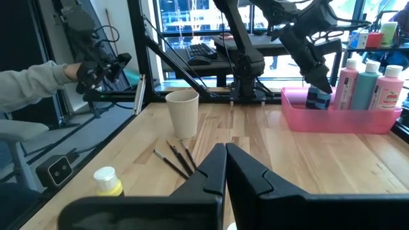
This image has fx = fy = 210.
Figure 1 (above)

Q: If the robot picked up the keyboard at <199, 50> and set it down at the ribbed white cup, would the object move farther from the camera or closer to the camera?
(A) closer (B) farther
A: (A) closer
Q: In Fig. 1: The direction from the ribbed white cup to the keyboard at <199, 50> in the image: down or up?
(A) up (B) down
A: (A) up
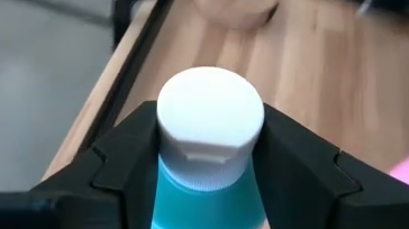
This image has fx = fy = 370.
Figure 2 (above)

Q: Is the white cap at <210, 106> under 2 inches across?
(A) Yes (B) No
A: (A) Yes
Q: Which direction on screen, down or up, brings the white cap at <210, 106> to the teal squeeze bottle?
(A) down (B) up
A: (A) down
